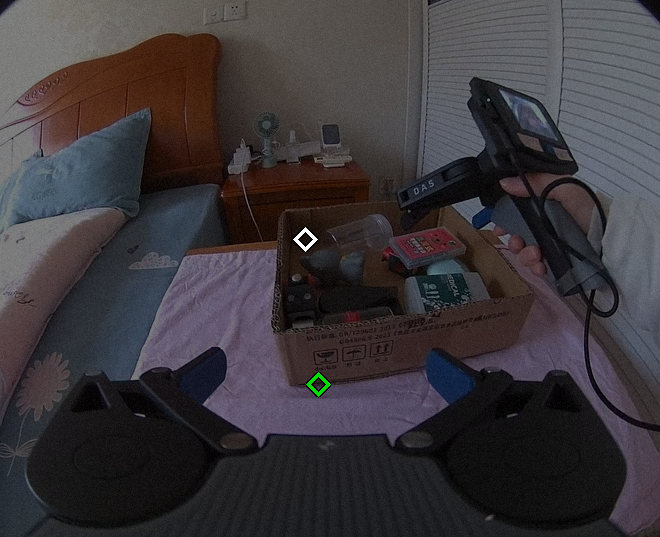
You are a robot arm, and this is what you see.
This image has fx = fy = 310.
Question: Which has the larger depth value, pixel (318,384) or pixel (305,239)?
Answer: pixel (305,239)

